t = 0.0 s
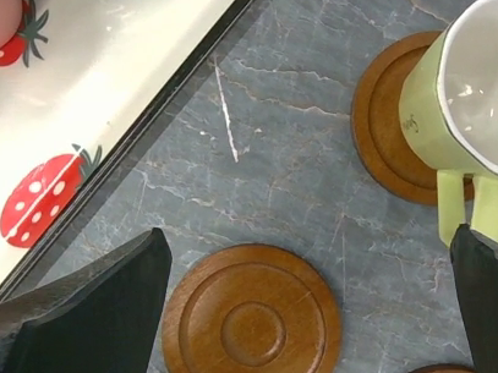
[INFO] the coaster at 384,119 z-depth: 321 mm.
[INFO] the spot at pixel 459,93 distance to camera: 311 mm.
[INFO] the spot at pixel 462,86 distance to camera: 309 mm.
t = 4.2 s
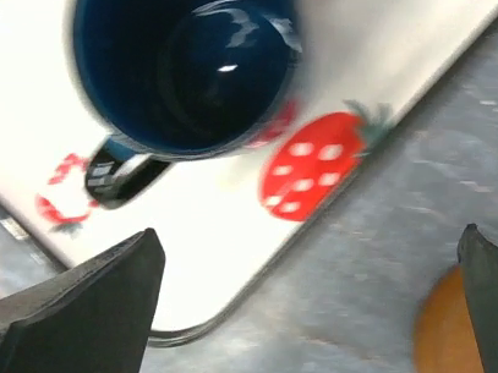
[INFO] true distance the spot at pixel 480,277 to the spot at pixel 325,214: 154 mm.
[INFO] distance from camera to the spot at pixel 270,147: 277 mm.
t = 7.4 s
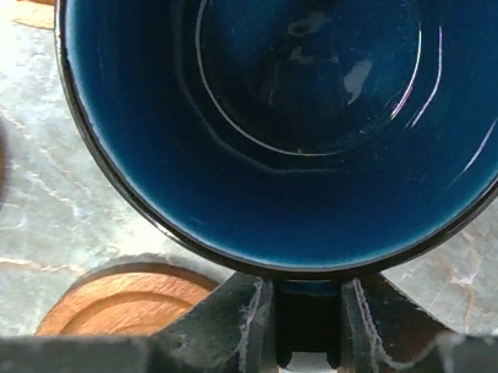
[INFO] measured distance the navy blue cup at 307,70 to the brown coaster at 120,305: 149 mm.
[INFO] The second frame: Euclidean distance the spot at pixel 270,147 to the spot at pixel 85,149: 102 mm.
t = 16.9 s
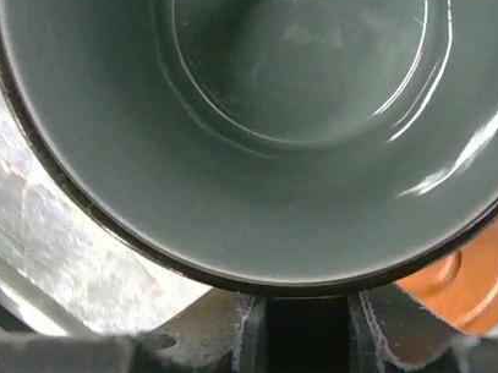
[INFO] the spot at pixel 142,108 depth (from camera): 109 mm.
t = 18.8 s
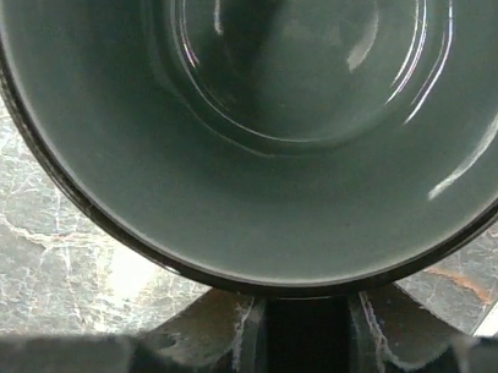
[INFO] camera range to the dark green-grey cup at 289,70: 151 mm.
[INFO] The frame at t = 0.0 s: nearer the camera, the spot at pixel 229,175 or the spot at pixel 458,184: The spot at pixel 458,184.
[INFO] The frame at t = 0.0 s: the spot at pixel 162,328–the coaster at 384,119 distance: 189 mm.
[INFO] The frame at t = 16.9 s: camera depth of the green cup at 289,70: 123 mm.
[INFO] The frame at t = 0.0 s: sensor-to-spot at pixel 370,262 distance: 332 mm.
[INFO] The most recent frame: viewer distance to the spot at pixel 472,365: 33 mm.
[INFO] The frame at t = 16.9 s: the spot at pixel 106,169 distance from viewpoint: 91 mm.
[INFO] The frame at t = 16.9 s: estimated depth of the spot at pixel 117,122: 99 mm.
